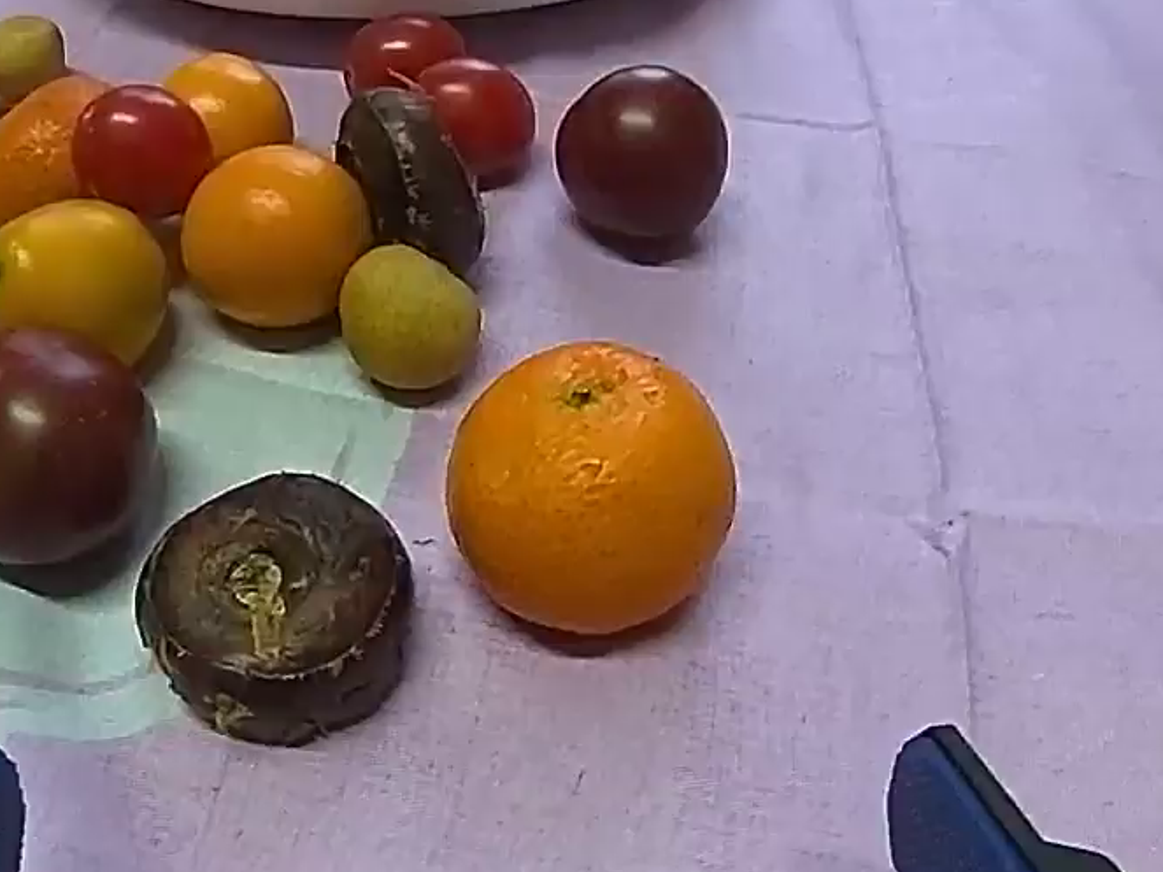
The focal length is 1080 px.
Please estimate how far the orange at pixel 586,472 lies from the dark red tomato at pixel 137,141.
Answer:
4.6 inches.
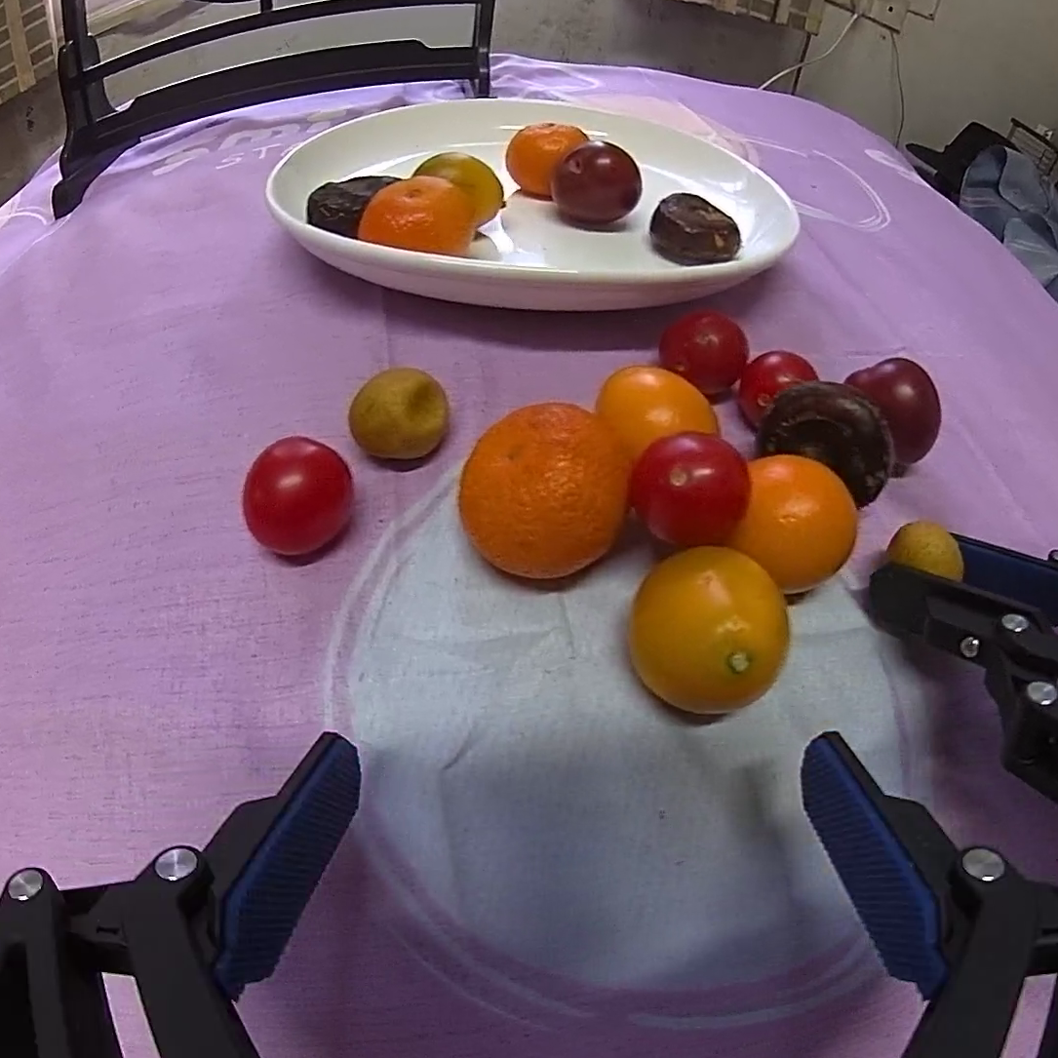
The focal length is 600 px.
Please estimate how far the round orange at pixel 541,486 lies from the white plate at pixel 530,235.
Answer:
6.7 inches.
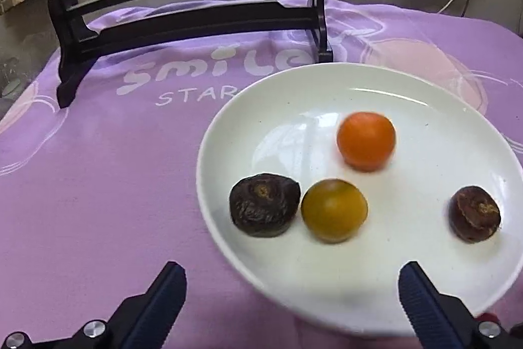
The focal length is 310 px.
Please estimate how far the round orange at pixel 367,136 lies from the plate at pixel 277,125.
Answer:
3.2 inches.
